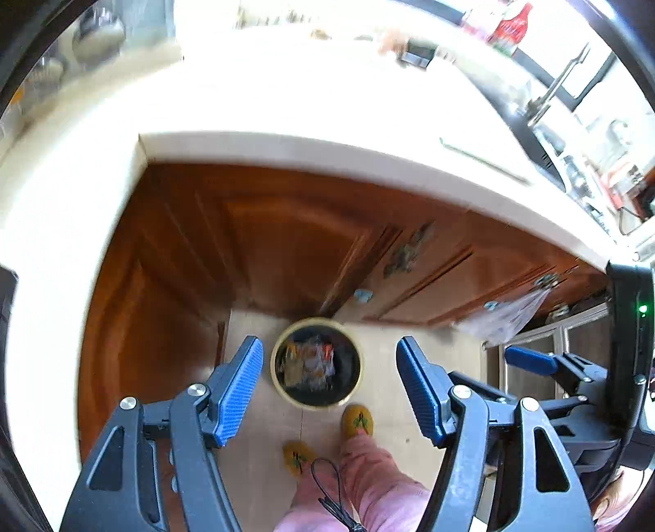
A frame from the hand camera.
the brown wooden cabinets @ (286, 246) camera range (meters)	0.376
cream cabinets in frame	no
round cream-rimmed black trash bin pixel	(316, 363)
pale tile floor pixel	(386, 368)
